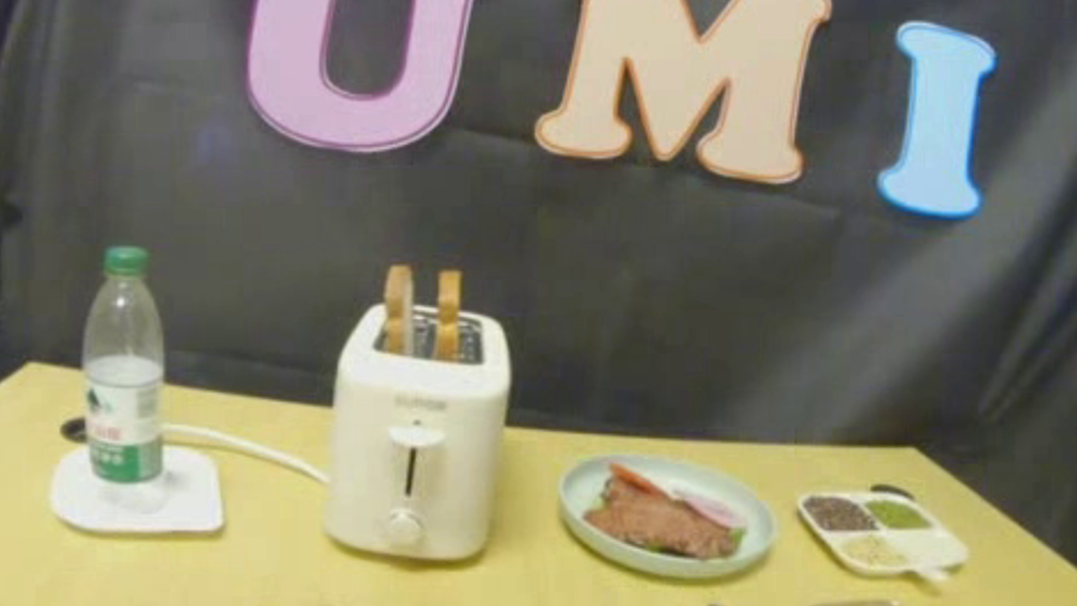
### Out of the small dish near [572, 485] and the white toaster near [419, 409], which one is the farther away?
It's the small dish.

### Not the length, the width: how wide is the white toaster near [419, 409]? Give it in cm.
Around 11.8 cm across.

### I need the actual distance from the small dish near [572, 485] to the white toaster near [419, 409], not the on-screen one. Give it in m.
About 0.232 m apart.

